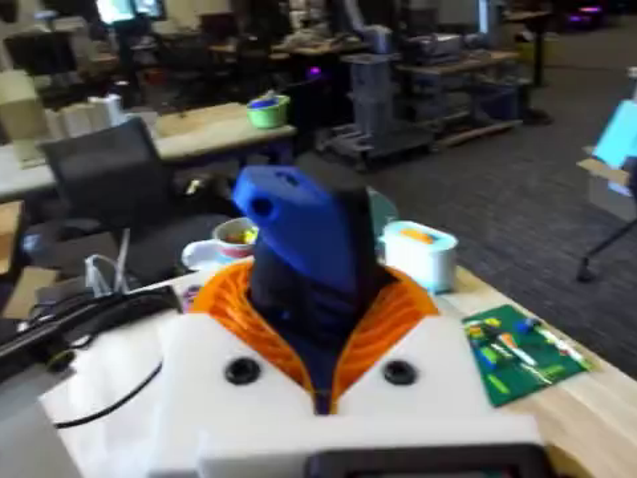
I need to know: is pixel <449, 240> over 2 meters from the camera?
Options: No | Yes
No
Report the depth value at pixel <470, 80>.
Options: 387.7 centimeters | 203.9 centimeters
387.7 centimeters
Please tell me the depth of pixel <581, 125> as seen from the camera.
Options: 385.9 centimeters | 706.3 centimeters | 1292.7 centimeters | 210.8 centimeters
385.9 centimeters
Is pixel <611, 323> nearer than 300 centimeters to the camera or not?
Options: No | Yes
Yes
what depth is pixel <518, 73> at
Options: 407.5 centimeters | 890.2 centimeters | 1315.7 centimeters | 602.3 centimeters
407.5 centimeters
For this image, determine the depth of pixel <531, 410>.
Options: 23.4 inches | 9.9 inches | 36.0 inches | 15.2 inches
23.4 inches
